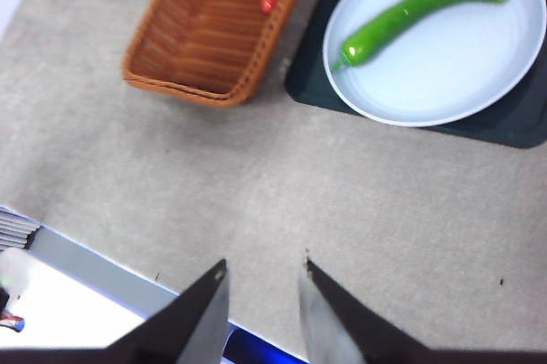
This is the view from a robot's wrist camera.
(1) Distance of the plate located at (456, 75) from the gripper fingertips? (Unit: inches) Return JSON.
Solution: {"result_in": 14.0}
